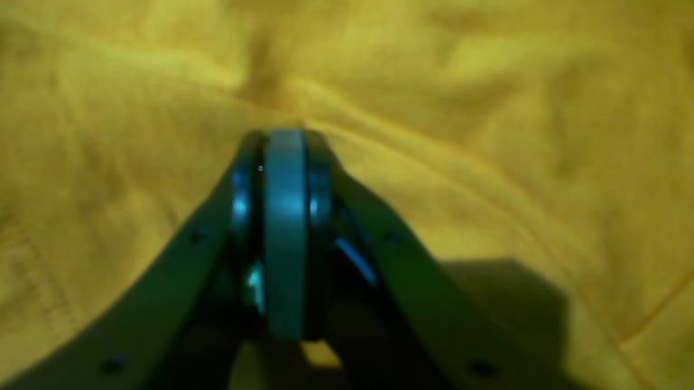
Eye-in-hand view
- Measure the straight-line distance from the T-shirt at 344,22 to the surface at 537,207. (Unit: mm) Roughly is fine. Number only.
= 67
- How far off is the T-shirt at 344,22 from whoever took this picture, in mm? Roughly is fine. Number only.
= 125
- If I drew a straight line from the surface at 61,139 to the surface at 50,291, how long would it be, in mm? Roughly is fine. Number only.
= 39
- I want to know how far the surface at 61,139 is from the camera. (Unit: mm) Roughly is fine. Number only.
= 119
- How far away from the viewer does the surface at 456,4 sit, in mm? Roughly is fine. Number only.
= 135
